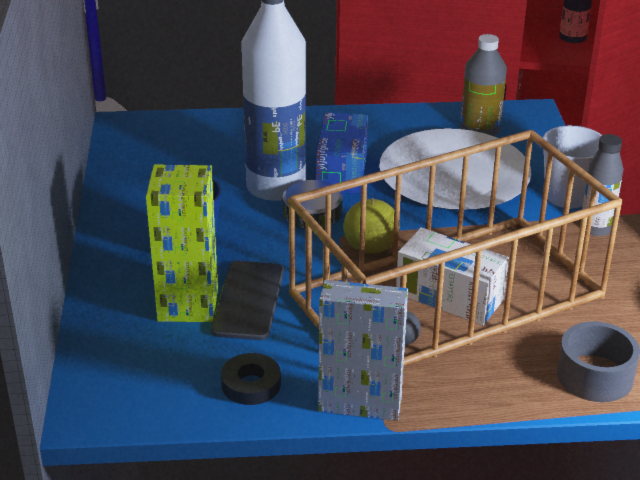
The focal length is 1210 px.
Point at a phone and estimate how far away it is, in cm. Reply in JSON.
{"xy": [248, 300], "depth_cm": 156.8}
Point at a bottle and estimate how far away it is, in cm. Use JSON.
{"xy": [608, 176], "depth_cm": 164.5}
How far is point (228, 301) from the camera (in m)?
1.566
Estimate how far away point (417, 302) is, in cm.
157.9
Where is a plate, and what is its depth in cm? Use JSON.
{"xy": [452, 169], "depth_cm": 183.6}
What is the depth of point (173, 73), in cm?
408.3
